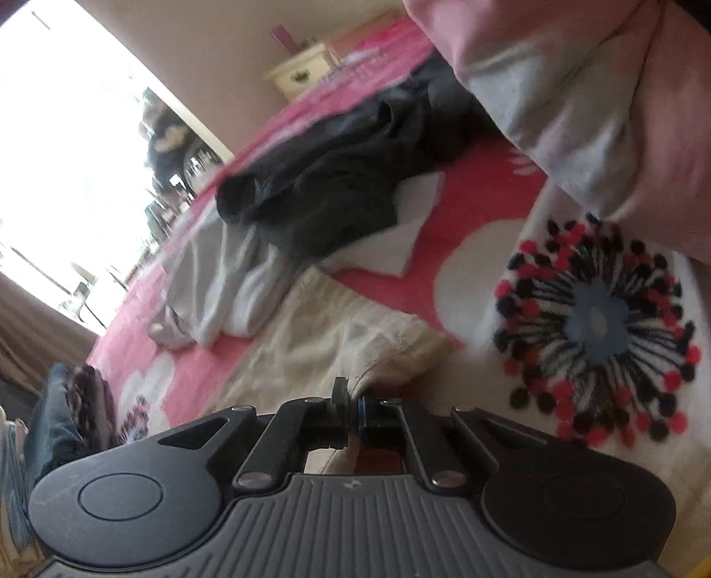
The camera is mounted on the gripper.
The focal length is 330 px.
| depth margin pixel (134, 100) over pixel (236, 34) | 0.335 m |
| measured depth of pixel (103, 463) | 0.051 m |
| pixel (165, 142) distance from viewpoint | 1.542 m |
